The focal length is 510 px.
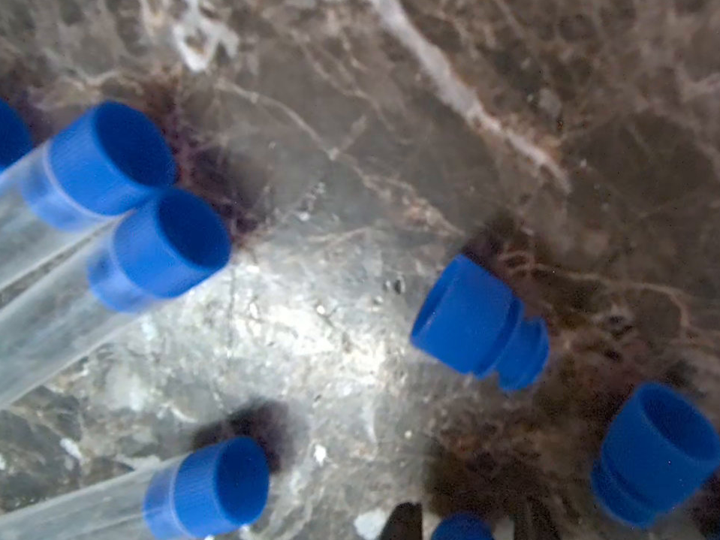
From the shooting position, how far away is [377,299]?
3.72 inches

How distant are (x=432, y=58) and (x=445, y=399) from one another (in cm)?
5.8

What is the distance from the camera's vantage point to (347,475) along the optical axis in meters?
0.109

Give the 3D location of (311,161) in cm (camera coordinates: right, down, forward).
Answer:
(-0.8, -1.8, 9.1)

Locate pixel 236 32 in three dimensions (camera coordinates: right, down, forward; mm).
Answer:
(-20, -37, 88)

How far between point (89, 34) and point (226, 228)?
0.038 m

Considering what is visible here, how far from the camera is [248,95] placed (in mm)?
91

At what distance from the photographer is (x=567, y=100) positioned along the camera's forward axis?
7.3cm

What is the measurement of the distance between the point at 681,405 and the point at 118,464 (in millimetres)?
117

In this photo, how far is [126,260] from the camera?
9.0 cm

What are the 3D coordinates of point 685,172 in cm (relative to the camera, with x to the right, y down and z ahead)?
(5.1, -1.4, 7.1)

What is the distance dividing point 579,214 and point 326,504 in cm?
7.7

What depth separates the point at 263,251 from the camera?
99 mm

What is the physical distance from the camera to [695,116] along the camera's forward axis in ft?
0.222

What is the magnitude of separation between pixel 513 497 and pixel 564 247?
0.160 ft

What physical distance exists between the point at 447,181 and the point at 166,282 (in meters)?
0.049

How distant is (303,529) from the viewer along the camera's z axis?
0.117 meters

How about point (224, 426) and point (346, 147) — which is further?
point (224, 426)

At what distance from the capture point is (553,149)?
0.076 meters
